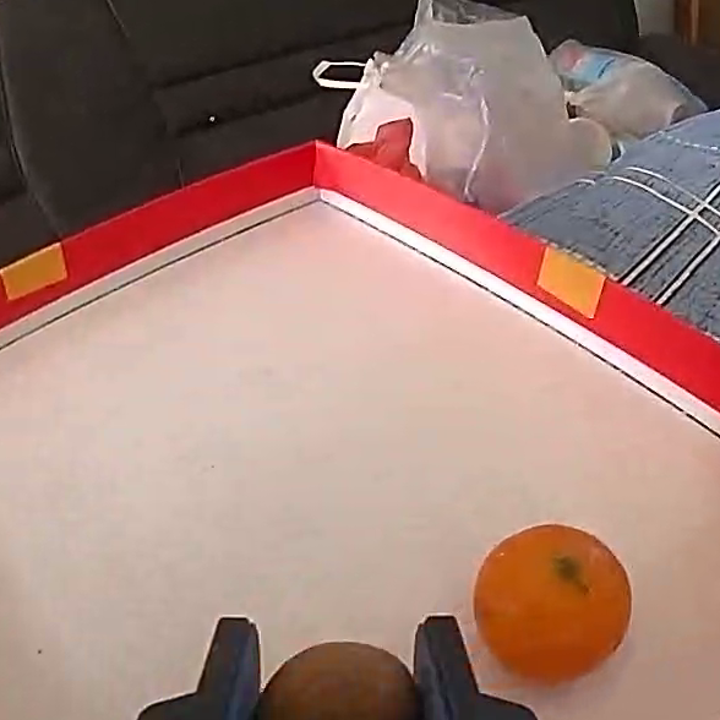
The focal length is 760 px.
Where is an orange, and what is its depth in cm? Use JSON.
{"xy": [554, 593], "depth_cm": 14.8}
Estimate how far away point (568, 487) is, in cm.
20.2
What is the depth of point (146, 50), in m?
0.87
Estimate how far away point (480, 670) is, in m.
0.17
